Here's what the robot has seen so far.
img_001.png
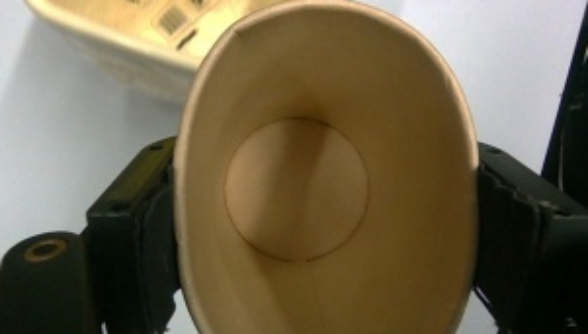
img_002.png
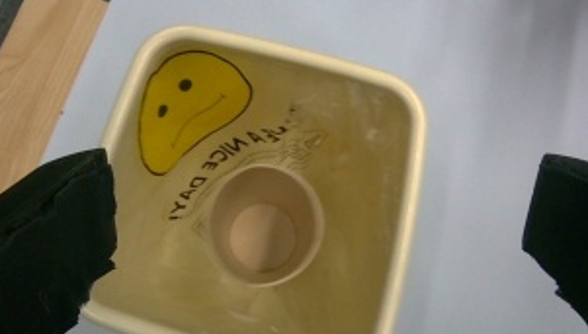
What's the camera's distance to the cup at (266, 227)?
Looks like 335 millimetres.

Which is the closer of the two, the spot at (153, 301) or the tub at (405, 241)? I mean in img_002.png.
The tub at (405, 241) is nearer the lens.

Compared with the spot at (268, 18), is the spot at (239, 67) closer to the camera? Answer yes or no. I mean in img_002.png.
Yes

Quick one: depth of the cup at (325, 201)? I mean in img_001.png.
It's 158 millimetres away.

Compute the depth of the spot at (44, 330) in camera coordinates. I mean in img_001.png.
About 51 millimetres from the camera.

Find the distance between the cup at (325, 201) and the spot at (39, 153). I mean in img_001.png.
The distance is about 286 millimetres.

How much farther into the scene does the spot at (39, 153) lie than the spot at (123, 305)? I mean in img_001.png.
by 269 millimetres

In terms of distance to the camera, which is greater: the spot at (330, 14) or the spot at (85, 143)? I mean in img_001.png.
The spot at (85, 143) is the more distant one.

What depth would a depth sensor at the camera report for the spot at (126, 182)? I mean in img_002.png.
Maybe 229 millimetres.

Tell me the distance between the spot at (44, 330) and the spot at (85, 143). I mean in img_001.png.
roughly 326 millimetres

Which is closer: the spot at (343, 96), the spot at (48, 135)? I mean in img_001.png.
Should be the spot at (343, 96).

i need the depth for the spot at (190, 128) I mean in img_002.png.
Close to 272 millimetres.

